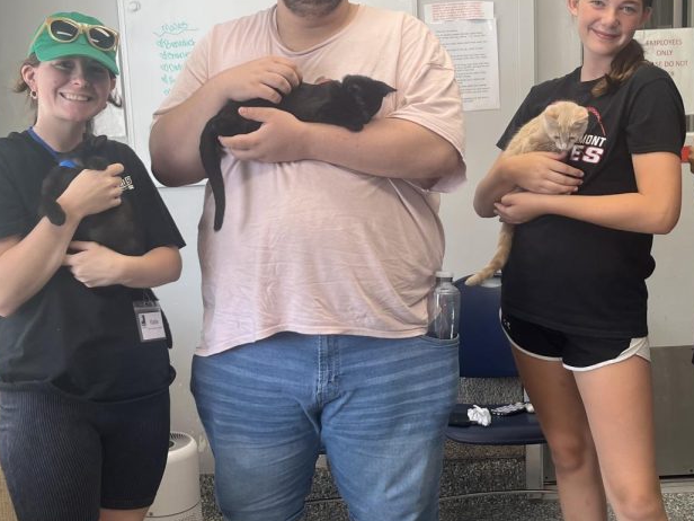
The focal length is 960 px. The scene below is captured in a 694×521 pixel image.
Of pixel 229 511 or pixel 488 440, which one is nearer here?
pixel 229 511

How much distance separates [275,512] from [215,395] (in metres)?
0.28

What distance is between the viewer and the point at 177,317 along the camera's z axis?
9.97 feet

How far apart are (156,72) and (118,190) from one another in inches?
57.3

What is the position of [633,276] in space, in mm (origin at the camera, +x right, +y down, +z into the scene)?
(564, 32, 1855)

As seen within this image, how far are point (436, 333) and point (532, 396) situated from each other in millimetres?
340

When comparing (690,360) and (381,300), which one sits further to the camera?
(690,360)

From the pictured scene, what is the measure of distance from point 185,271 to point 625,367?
5.18 ft

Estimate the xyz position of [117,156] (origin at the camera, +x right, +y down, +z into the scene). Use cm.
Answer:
(-38, -18, 162)

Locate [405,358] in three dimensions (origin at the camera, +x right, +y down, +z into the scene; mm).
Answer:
(112, 185, 1824)

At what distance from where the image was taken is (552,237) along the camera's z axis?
1.87 m

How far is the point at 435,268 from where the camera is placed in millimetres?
1871

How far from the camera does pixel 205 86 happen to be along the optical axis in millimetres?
1683

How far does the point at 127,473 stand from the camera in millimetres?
1699

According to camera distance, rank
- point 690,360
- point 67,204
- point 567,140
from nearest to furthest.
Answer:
point 67,204
point 567,140
point 690,360

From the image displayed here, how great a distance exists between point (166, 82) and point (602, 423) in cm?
172

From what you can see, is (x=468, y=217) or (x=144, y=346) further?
(x=468, y=217)

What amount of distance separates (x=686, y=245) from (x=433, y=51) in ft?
5.32

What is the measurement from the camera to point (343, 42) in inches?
67.6

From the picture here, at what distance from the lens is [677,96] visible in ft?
5.86

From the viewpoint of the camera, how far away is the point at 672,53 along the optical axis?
2.95 metres

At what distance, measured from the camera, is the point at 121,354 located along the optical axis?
1.60 metres

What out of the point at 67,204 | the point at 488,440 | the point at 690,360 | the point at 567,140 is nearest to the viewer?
the point at 67,204
